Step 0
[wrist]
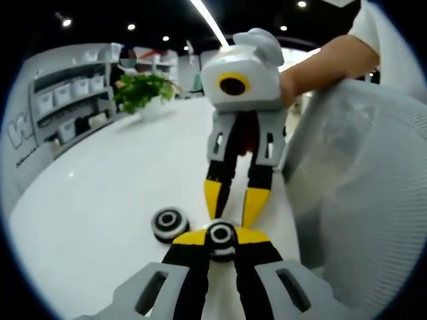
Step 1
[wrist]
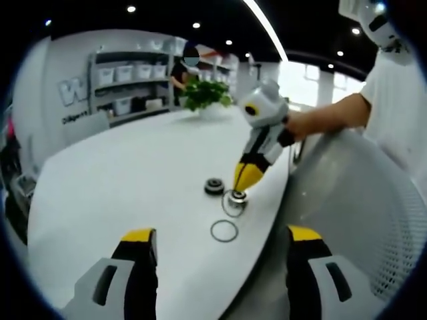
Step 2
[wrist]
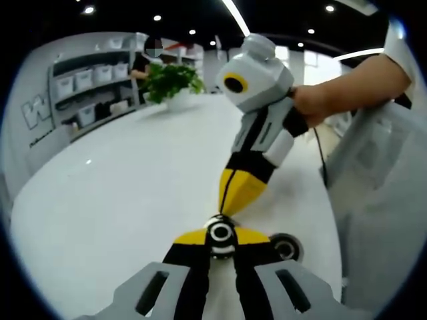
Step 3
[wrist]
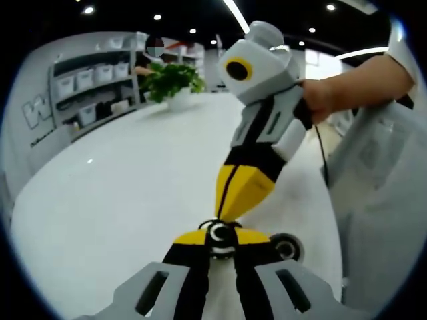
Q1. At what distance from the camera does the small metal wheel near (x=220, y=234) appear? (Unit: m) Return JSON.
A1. {"result_m": 0.121}

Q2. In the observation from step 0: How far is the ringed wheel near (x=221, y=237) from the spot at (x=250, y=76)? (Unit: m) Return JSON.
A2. {"result_m": 0.136}

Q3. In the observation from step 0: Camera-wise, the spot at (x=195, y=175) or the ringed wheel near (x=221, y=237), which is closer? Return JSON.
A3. {"result": "ringed wheel near (x=221, y=237)"}

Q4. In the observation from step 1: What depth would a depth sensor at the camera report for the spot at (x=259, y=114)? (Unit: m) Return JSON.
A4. {"result_m": 0.222}

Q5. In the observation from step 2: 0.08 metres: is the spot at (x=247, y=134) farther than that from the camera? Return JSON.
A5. {"result": true}

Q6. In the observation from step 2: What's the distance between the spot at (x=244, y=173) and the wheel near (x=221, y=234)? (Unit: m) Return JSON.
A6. {"result_m": 0.059}

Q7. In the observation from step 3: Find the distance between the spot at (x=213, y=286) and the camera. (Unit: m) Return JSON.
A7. {"result_m": 0.090}

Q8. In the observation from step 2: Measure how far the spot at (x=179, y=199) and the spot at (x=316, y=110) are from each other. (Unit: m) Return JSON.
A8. {"result_m": 0.216}

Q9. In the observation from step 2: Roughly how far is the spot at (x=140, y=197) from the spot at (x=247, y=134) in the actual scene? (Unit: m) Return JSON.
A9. {"result_m": 0.174}

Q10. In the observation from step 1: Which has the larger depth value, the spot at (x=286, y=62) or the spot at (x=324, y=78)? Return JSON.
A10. {"result": "spot at (x=286, y=62)"}

